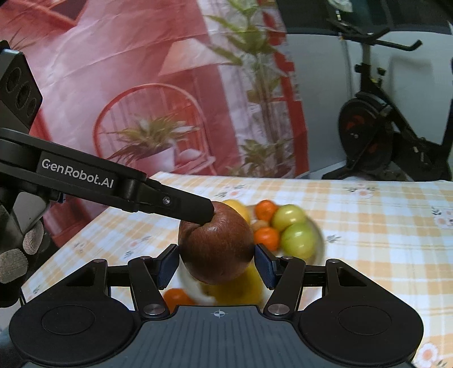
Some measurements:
Input: Can I get the width of the red apple at (x=216, y=250)?
A) 5 cm B) 3 cm C) 2 cm
Output: A) 5 cm
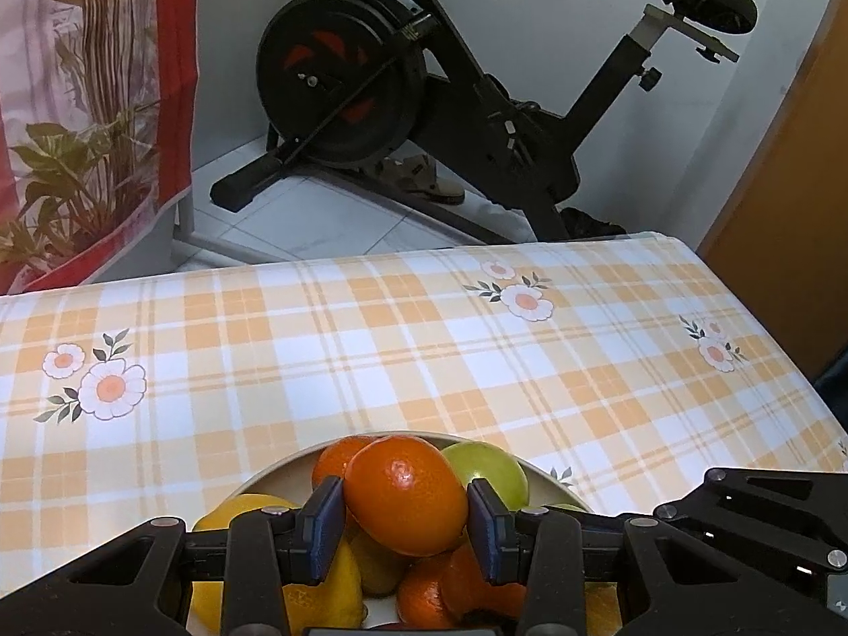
Input: Can I get the width of the orange at (x=404, y=495)?
A) 3 cm B) 2 cm
Output: A) 3 cm
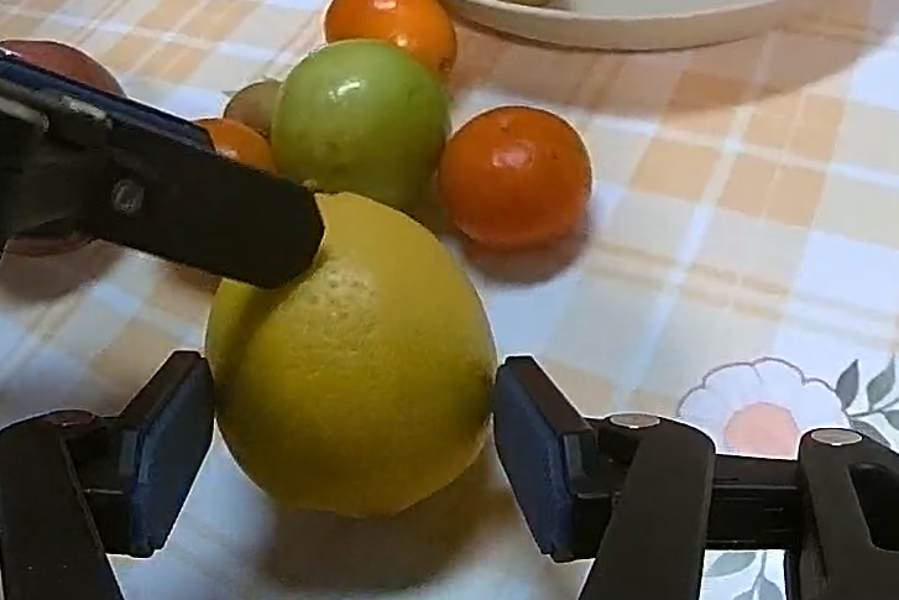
Input: Can I get the width of the lemon at (x=357, y=372)?
A) 5 cm B) 2 cm C) 1 cm
Output: A) 5 cm
